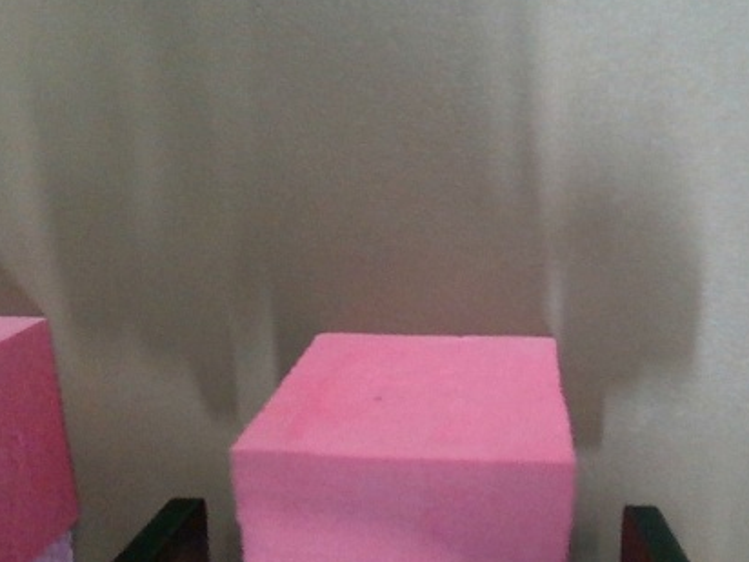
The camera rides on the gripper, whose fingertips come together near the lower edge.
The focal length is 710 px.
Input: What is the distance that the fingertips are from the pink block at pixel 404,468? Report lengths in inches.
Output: 2 in
